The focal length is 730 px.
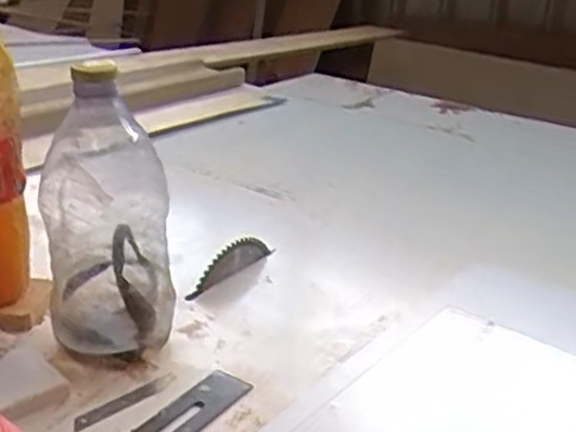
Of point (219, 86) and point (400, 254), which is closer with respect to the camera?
point (400, 254)

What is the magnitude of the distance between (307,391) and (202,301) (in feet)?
0.633

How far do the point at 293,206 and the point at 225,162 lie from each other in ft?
1.233

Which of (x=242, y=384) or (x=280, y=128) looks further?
(x=280, y=128)

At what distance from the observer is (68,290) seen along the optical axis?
2.218 ft

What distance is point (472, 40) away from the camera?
2603 mm

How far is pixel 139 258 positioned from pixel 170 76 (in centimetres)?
117.5

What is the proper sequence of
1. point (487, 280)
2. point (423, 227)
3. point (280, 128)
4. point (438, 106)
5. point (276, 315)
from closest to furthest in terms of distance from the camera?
point (276, 315) → point (487, 280) → point (423, 227) → point (280, 128) → point (438, 106)

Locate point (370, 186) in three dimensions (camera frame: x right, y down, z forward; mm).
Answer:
(155, -56, 1366)

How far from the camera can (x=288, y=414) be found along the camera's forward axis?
0.672 metres

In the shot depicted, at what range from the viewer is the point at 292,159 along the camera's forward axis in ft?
4.772

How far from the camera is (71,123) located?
2.105ft

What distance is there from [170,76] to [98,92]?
125.3 centimetres

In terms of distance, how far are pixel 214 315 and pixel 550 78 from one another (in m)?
2.251

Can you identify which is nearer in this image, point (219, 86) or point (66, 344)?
point (66, 344)

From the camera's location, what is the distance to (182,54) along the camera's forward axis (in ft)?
6.352

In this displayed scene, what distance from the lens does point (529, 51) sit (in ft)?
9.070

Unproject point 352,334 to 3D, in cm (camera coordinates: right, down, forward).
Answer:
(7.2, 13.3, 81.4)

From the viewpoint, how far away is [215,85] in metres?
1.828

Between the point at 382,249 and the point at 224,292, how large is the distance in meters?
0.478

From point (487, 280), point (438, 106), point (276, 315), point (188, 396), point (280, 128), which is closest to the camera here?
point (188, 396)

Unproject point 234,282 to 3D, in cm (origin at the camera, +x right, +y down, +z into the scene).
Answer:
(-6.5, 8.1, 88.8)

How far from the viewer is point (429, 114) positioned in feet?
5.453
